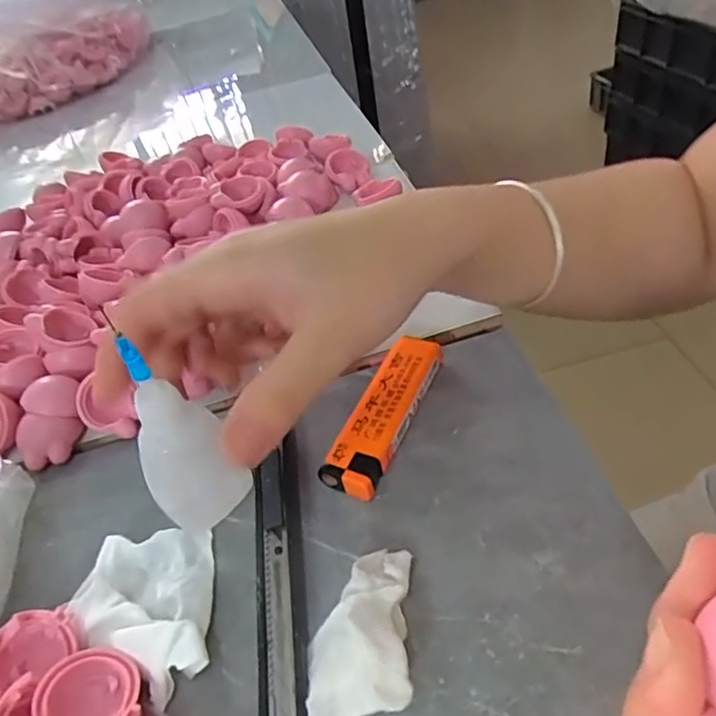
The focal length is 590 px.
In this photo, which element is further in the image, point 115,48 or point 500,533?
point 115,48

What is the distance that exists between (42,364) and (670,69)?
165.6cm

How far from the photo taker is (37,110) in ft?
2.153

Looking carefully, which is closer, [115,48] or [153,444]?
[153,444]

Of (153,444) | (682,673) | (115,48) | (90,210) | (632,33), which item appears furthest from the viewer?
(632,33)

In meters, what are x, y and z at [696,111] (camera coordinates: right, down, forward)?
(0.806, -0.587, 1.405)

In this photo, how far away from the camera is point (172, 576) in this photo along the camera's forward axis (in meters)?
0.220

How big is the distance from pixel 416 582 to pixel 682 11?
152.8 cm

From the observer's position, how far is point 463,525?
21.8 centimetres

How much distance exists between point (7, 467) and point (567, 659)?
0.230 metres

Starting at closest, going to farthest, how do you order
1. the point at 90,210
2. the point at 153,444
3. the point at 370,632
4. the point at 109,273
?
the point at 370,632, the point at 153,444, the point at 109,273, the point at 90,210

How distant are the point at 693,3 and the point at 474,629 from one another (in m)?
1.523

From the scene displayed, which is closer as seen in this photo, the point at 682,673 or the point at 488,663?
the point at 682,673

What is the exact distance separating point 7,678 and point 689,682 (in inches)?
8.07

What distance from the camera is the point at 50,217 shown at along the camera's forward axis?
1.351 feet

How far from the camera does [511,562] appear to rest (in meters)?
0.206

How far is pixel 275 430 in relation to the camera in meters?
0.195

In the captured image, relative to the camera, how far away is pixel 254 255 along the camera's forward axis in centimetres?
20.2

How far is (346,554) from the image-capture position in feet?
0.715

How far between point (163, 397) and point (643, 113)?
66.97 inches

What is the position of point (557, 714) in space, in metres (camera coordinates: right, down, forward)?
(0.058, 0.104, 0.171)

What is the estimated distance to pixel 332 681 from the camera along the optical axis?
17.5 centimetres

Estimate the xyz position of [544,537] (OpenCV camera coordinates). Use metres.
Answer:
(0.066, 0.064, 0.209)
